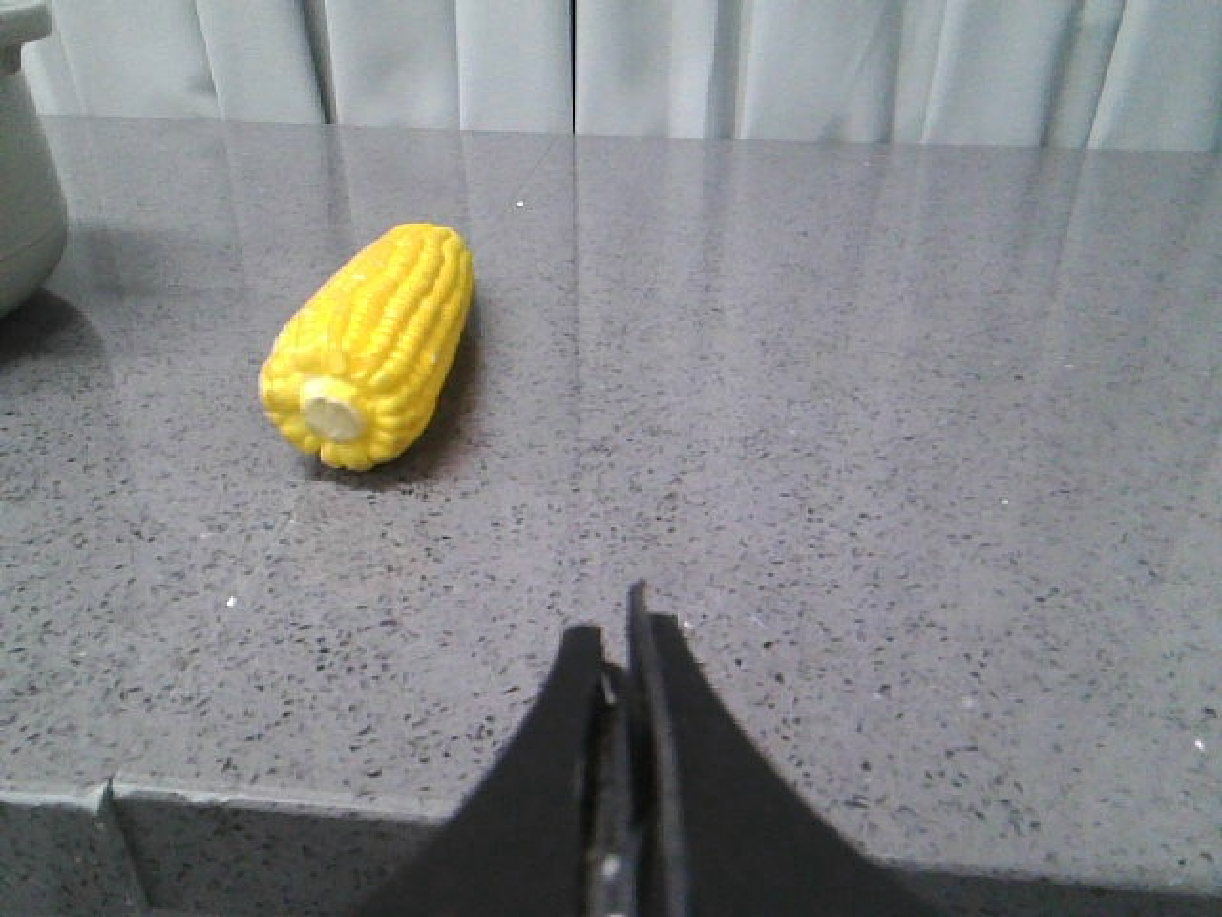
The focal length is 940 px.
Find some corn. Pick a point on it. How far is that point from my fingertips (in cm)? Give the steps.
Where the fingertips would meet: pixel (629, 694), depth ~ 11.7 cm
Corn: pixel (358, 363), depth ~ 27.0 cm
Forward = object depth - fingertip depth = 27.0 - 11.7 = 15.3 cm
Right of the fingertips ~ -7.4 cm
Down from the fingertips ~ -5.3 cm
Distance = sqrt(forward**2 + right**2 + down**2) = sqrt(15.3**2 + (-7.4)**2 + (-5.3)**2) = 17.8 cm
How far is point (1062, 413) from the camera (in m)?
0.335
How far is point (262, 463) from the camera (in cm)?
29.8
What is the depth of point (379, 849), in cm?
18.9
